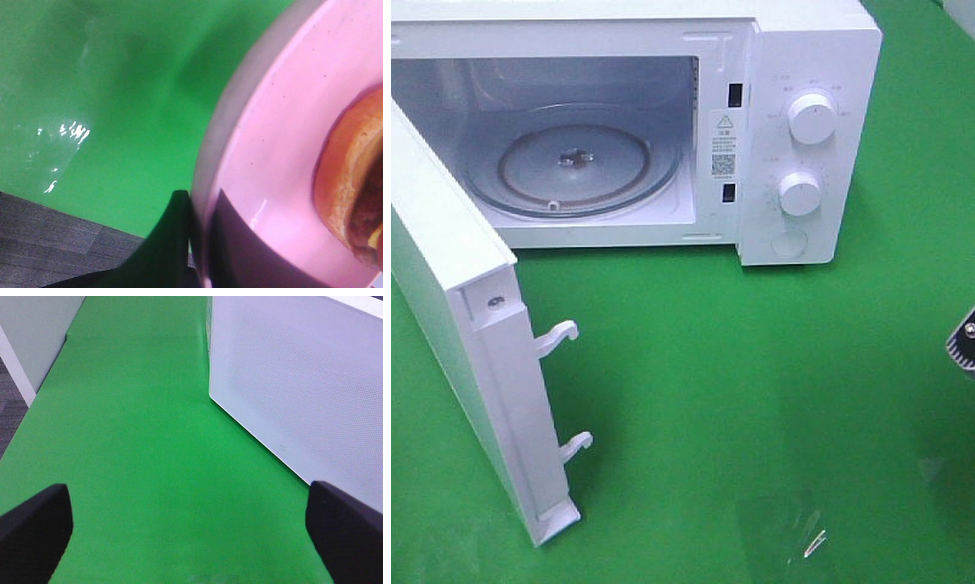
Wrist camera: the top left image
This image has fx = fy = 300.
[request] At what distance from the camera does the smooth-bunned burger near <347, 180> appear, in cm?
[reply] 14.9 cm
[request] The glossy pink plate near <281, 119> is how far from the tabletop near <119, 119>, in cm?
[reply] 12.1 cm
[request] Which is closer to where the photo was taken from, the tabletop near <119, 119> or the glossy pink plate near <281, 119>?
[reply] the glossy pink plate
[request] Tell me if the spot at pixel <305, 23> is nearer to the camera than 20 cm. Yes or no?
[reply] yes
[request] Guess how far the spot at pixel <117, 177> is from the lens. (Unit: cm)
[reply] 22.7 cm
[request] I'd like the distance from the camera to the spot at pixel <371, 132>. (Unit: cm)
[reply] 14.5 cm
